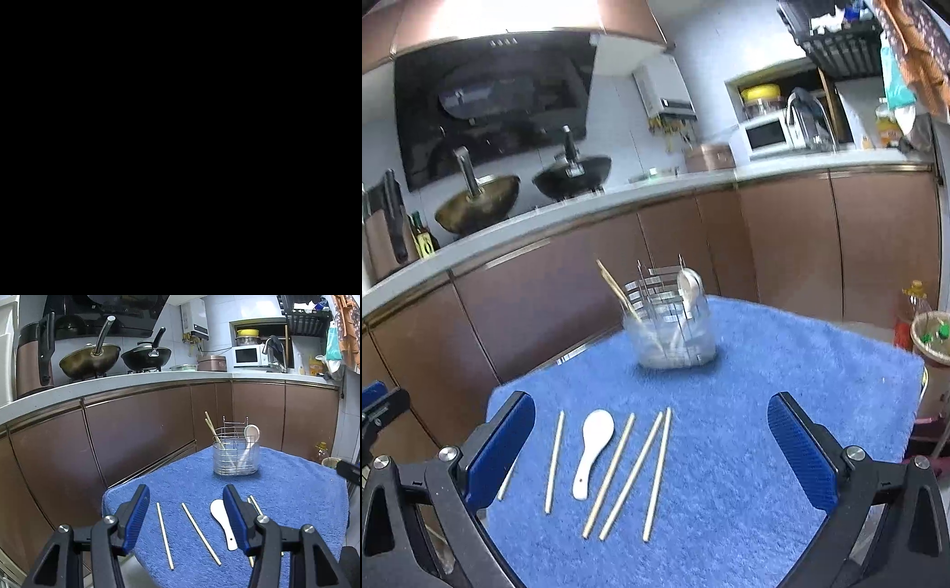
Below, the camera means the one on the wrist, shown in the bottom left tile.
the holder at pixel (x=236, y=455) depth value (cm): 45.6
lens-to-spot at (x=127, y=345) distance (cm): 105.6
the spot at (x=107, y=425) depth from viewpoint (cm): 50.9
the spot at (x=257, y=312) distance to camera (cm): 124.6
